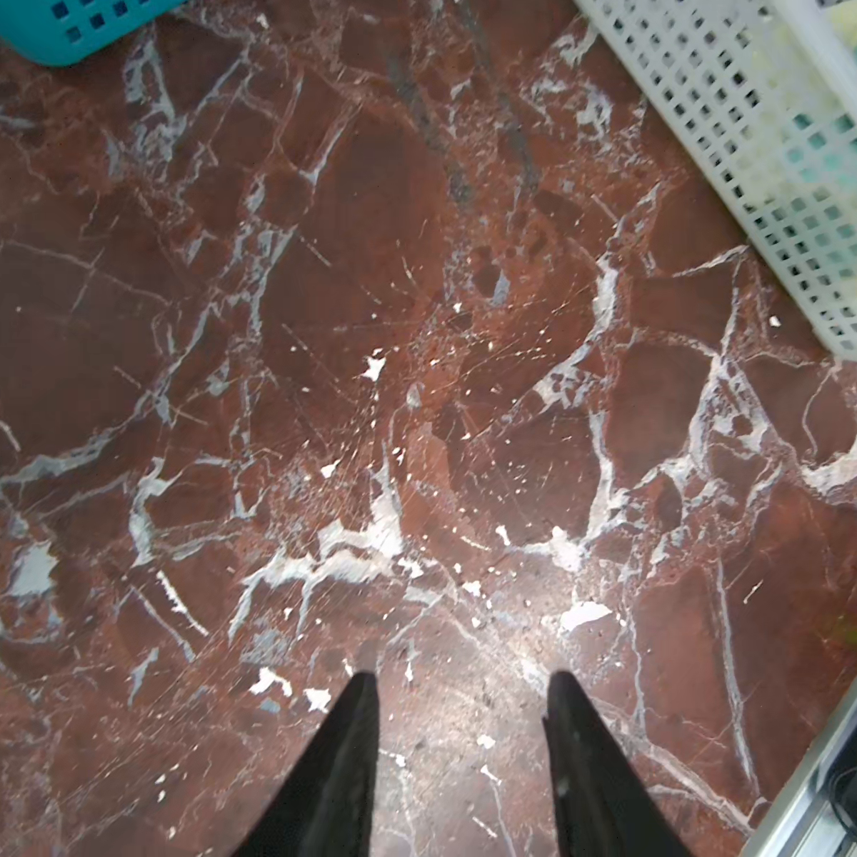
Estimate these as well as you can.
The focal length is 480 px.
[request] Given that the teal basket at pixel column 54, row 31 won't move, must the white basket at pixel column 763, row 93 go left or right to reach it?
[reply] left
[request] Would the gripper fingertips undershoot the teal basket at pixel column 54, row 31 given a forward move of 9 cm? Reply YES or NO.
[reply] YES
